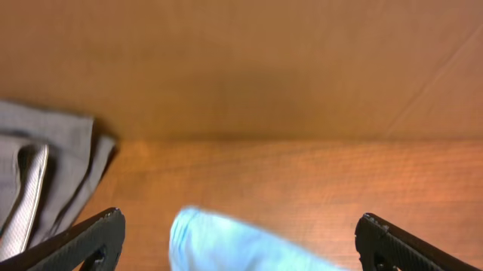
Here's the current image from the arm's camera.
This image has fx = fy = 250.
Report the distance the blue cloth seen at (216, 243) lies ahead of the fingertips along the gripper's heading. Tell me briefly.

3.9 in along the approach axis.

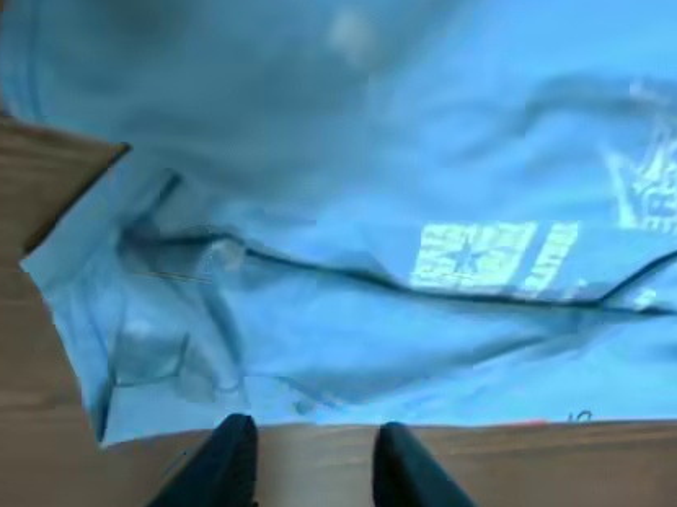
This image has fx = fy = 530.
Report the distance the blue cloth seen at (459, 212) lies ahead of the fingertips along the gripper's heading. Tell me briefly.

5.4 in along the approach axis.

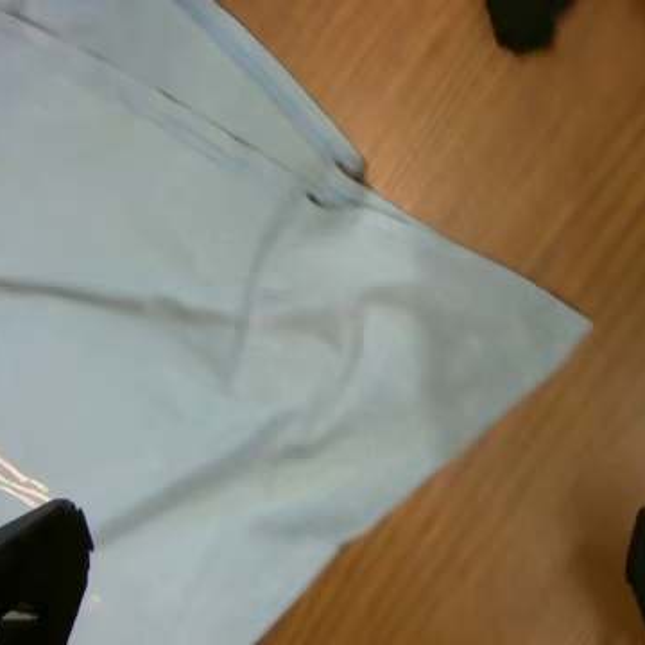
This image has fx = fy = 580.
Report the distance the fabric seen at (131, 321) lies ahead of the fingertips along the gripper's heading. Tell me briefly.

8.8 in along the approach axis.

